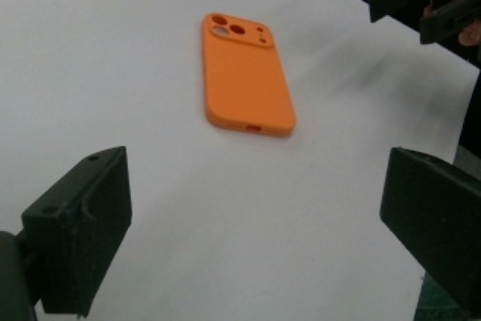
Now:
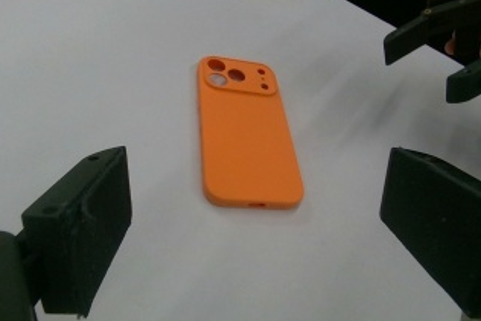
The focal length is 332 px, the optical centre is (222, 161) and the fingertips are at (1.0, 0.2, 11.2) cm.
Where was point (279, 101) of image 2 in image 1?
[275, 52]
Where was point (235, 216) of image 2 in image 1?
[234, 137]
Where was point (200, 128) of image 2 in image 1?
[203, 66]
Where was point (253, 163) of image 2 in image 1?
[251, 95]
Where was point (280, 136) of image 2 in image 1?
[276, 78]
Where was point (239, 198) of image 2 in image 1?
[238, 119]
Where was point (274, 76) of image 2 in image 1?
[271, 34]
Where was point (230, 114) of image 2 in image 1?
[231, 58]
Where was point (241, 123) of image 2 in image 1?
[241, 65]
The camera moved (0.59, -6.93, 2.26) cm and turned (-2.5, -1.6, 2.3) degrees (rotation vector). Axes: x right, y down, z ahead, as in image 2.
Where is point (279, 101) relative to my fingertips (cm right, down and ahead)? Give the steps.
Match in image 1: (275, 52)
Lens distortion: small
Without the rotation = (275, 52) rotated by (2.5, 1.6, -2.3) degrees = (281, 33)
Disparity in y = 33 - 101 = -68 px
Pixels from centre = 33 - 161 = -128 px
Depth = (focal length · move down - pixels from centre · move ahead) / disparity = (332 · (-6.93) - (-128) · 2.26) / (-68) = (-2300.76 - (-289.28)) / (-68) = -2011.48 / (-68) = 29.6 cm
Right of the camera = (x - centre x) · depth / focal length = (279 - 222) · 29.6 / 332 = 5.1 cm
Down from the camera = (y - centre y) · depth / focal length = (101 - 161) · 29.6 / 332 = -5.3 cm
From the fingertips = (right, down, depth) - fingertips = (5.1, -5.3, 29.6) - (1.0, 0.2, 11.2) = (4.1, -5.5, 18.4) cm
Would closing now pinch that exact spot? no
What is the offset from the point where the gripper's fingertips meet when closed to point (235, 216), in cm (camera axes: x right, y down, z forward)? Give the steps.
Match in image 1: (234, 137)
Lens distortion: small
Without the rotation = (234, 137) rotated by (2.5, 1.6, -2.3) degrees = (242, 122)
Disparity in y = 122 - 216 = -94 px
Pixels from centre = 122 - 161 = -39 px
Depth = (focal length · move down - pixels from centre · move ahead) / disparity = (332 · (-6.93) - (-39) · 2.26) / (-94) = (-2300.76 - (-88.14)) / (-94) = -2212.62 / (-94) = 23.5 cm
Right of the camera = (x - centre x) · depth / focal length = (235 - 222) · 23.5 / 332 = 0.9 cm
Down from the camera = (y - centre y) · depth / focal length = (216 - 161) · 23.5 / 332 = 3.9 cm
From the fingertips = (right, down, depth) - fingertips = (0.9, 3.9, 23.5) - (1.0, 0.2, 11.2) = (-0.1, 3.7, 12.3) cm
Would closing now pinch that exact spot? no
